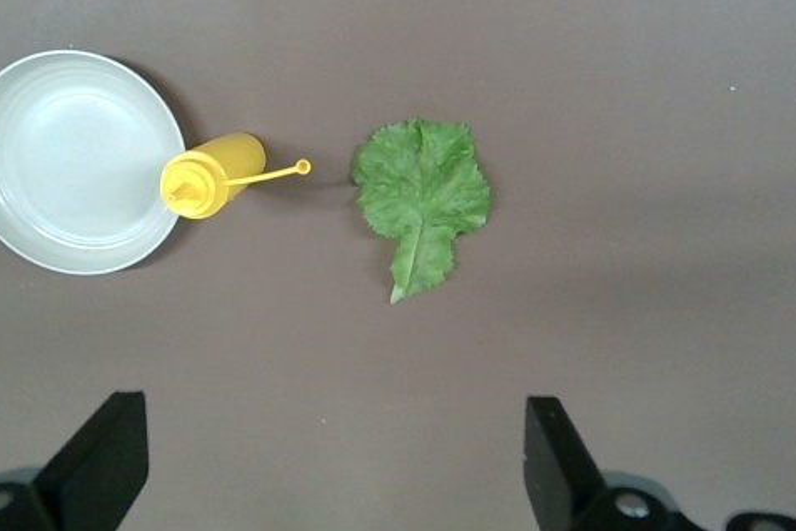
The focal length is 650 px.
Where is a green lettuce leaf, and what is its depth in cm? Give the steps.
Position in the image: (426, 194)
Edge pixels: (399, 123), (449, 271)
Size in pixels = √((449 - 399)² + (271 - 123)²) = 156 px
Real size ≈ 14.0 cm
Distance = focal length · real size / size in pixels = 650 · 14.0 / 156 = 58.3 cm
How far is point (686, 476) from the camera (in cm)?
63.4
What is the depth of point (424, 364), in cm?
61.6
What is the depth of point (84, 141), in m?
0.577
